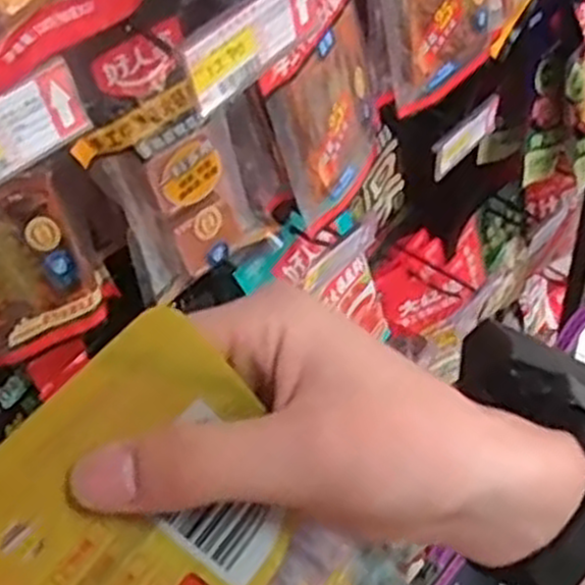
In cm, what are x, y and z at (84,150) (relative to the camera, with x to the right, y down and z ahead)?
(-13.6, -9.3, 54.4)

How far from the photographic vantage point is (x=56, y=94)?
0.431 m

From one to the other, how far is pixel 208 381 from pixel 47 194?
0.392 metres

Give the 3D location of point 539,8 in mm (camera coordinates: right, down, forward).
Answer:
(293, -337, 943)

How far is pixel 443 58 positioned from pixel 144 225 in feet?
1.082

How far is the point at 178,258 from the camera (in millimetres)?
657

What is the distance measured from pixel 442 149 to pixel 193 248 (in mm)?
280

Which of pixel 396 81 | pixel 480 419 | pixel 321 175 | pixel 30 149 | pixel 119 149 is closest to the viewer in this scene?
pixel 480 419

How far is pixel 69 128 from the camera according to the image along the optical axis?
444 millimetres

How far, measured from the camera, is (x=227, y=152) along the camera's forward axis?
0.641m

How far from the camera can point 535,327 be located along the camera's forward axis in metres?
1.531

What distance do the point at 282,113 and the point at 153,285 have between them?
0.183 metres

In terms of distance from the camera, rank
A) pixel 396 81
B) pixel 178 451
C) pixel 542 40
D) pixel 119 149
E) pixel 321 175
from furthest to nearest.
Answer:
pixel 542 40 > pixel 396 81 > pixel 321 175 > pixel 119 149 > pixel 178 451

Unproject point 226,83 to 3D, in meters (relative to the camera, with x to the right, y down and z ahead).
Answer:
(-0.035, -0.113, 0.439)

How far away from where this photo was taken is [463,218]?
114.4 centimetres

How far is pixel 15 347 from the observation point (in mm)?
630

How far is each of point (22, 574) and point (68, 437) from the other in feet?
0.114

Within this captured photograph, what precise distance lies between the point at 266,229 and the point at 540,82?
0.493 metres

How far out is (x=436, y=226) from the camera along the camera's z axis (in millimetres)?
1126

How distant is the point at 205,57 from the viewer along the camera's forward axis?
16.53 inches

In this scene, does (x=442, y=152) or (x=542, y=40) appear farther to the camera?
(x=542, y=40)

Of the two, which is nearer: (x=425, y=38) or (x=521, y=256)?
(x=425, y=38)

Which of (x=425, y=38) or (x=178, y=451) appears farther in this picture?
(x=425, y=38)
